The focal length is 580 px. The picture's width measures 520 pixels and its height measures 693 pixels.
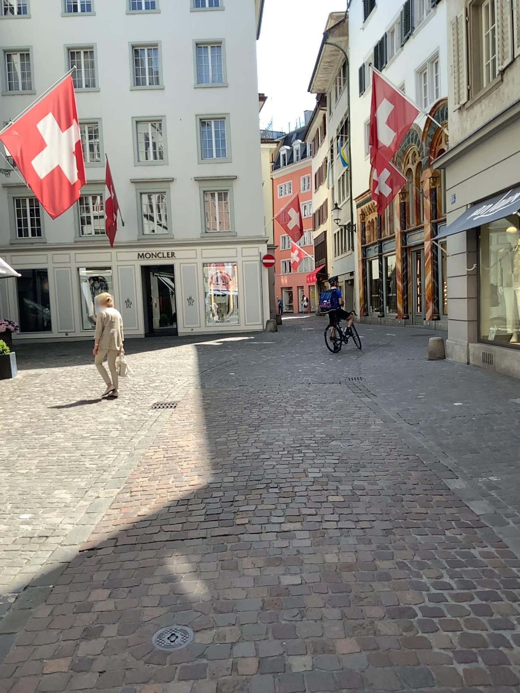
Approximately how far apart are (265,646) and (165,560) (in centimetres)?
102

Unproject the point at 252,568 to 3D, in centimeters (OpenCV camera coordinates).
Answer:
(-5, 121, 310)

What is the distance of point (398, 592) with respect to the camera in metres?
2.82

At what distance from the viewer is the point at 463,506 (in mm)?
3938

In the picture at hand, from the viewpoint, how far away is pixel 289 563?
3146 millimetres

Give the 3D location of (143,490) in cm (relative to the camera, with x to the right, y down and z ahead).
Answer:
(-91, 112, 445)

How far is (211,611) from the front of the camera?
271 centimetres

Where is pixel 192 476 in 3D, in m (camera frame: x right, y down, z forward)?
(-0.56, 1.08, 4.71)

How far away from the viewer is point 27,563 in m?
3.32

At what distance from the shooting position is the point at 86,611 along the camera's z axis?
9.16 feet

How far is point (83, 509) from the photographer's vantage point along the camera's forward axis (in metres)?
4.11

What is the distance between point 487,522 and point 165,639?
2183mm

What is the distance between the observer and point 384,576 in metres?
2.98

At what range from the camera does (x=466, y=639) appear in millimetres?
2453
